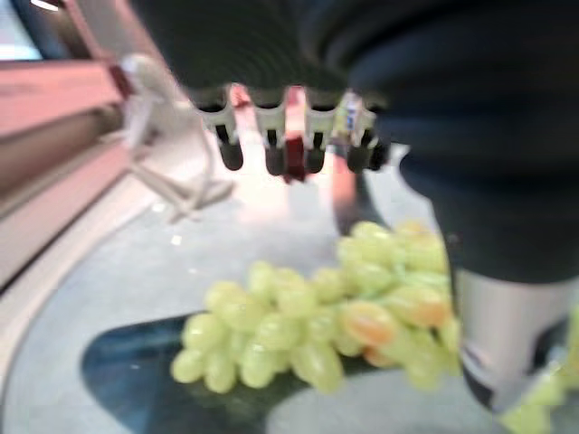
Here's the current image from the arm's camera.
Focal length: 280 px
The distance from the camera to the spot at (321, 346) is 16 cm.
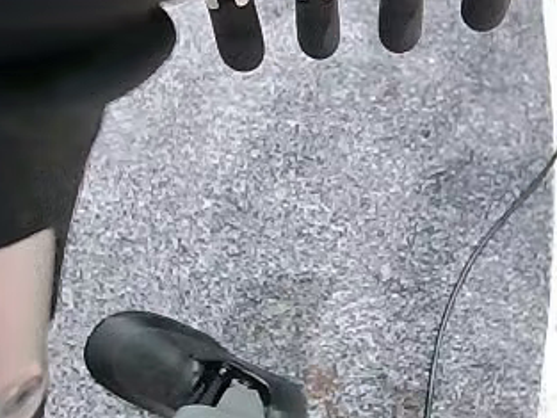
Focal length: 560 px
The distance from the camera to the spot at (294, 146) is 58 cm.
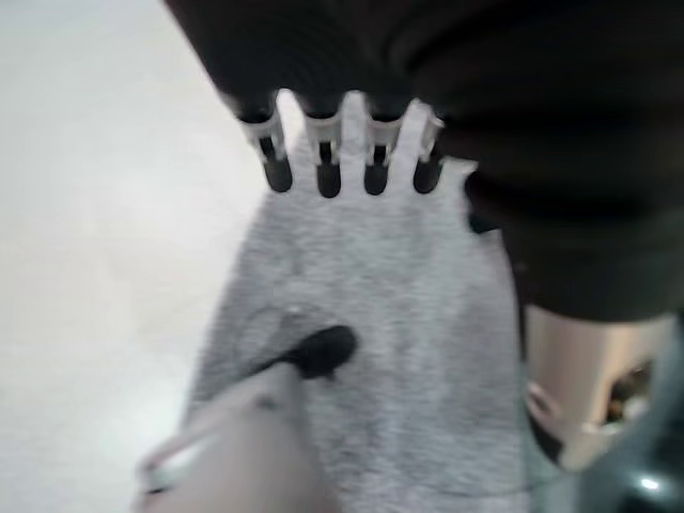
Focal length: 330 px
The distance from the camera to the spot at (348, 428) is 57 cm.
